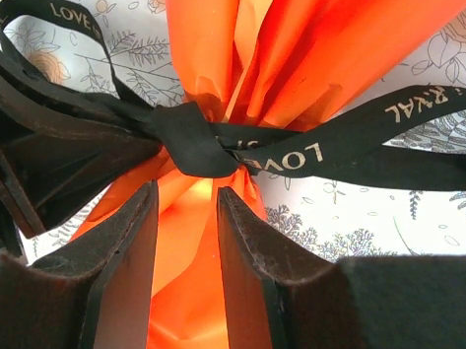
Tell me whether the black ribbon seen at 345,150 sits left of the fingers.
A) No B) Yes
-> A
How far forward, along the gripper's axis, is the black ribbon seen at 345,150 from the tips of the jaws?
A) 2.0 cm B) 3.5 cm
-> B
